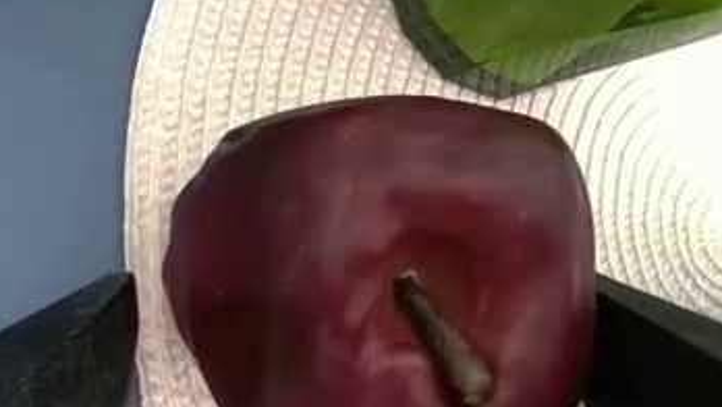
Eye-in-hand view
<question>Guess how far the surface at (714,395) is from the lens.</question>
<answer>7.7 centimetres</answer>
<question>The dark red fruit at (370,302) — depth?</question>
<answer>8.3 centimetres</answer>
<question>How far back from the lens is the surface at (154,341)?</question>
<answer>13.3 centimetres</answer>
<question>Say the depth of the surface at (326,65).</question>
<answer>16.8 centimetres</answer>
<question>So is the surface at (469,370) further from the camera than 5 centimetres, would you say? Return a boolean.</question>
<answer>True</answer>
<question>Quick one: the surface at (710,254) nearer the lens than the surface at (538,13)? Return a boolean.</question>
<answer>False</answer>
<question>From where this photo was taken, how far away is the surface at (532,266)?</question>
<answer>8.8 centimetres</answer>
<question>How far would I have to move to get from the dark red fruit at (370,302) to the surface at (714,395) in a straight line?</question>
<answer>3.8 centimetres</answer>
